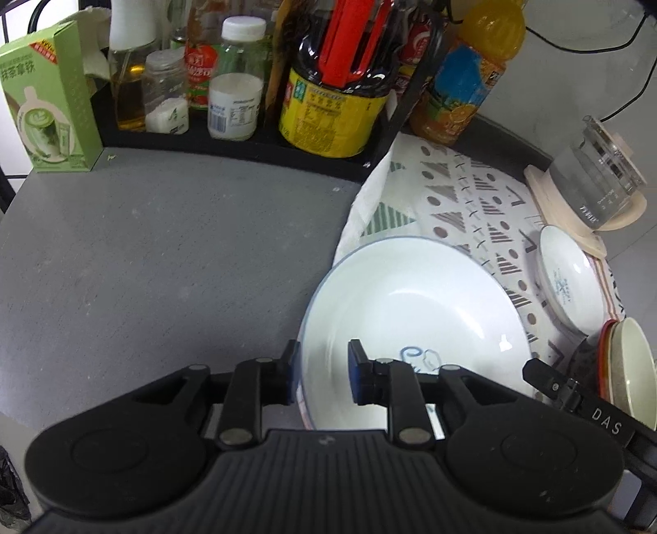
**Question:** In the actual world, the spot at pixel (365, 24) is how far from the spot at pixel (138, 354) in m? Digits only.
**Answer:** 0.298

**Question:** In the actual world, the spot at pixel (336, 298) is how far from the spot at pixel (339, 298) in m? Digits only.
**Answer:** 0.003

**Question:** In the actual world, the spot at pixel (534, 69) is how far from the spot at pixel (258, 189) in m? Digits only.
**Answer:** 0.477

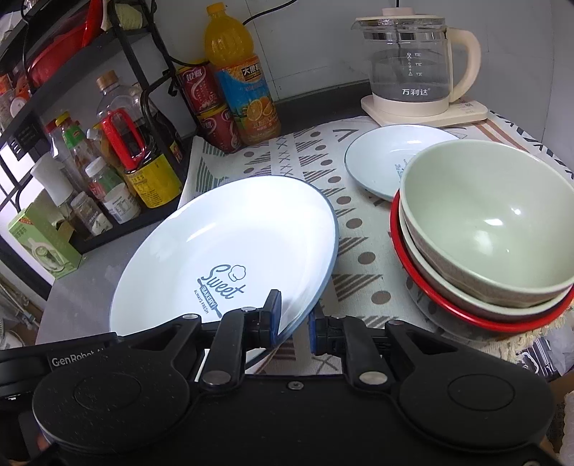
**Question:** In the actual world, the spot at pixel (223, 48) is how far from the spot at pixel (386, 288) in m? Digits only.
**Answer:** 0.413

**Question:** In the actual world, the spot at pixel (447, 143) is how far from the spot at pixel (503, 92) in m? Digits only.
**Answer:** 0.677

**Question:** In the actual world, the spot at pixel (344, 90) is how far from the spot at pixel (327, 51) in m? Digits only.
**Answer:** 0.092

